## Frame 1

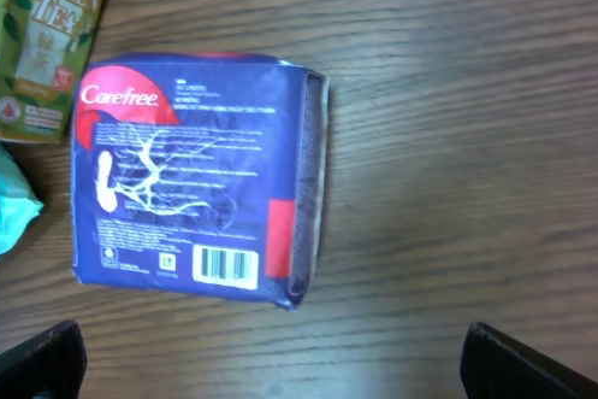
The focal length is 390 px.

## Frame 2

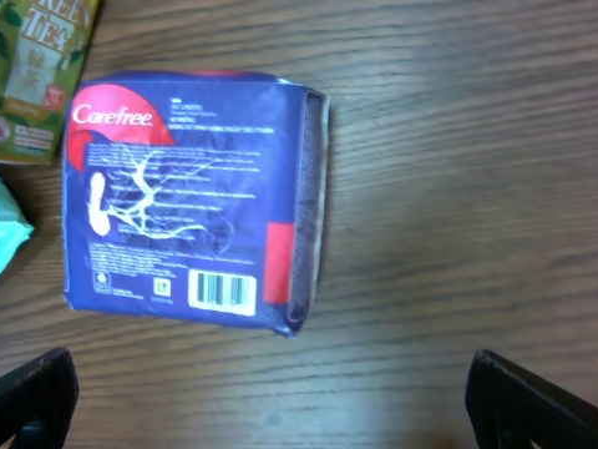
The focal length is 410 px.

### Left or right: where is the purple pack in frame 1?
left

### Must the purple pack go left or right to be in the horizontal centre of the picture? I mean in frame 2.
right

